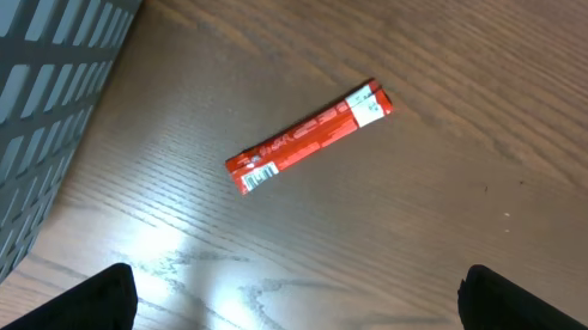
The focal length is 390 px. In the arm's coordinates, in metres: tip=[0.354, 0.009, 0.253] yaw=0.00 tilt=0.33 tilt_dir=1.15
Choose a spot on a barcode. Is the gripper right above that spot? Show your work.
Barcode: at (266, 171)
Where the gripper would land: (253, 140)
Error right in the picture ~ 0.012 m
Error up in the picture ~ -0.029 m
Picture right, in the arm's axes = (cos(yaw), sin(yaw)) = (cos(0.00), sin(0.00)) = (1.000, 0.000)
Picture up, in the arm's axes = (-sin(yaw), cos(yaw)) = (0.000, 1.000)
Move = error right * picture right + error up * picture up = 0.012 * (1.000, 0.000) + (-0.029) * (0.000, 1.000) = (0.012, -0.029) m
Goal = tip + move = (0.354, 0.009) + (0.012, -0.029) = (0.366, -0.020) m
Length of the move = sqrt(0.012**2 + (-0.029)**2) = 0.031 m
Lined up (within 0.02 m)? 0.031 >= 0.02, so no
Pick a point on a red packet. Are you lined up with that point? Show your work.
Red packet: at (365, 105)
Where the gripper would land: (253, 140)
Error right in the picture ~ 0.102 m
Error up in the picture ~ 0.032 m
Picture right, in the arm's axes = (cos(yaw), sin(yaw)) = (cos(0.00), sin(0.00)) = (1.000, 0.000)
Picture up, in the arm's axes = (-sin(yaw), cos(yaw)) = (0.000, 1.000)
Move = error right * picture right + error up * picture up = 0.102 * (1.000, 0.000) + 0.032 * (0.000, 1.000) = (0.102, 0.032) m
Goal = tip + move = (0.354, 0.009) + (0.102, 0.032) = (0.456, 0.041) m
Length of the move = sqrt(0.102**2 + 0.032**2) = 0.107 m
Lined up (within 0.02 m)? 0.107 >= 0.02, so no
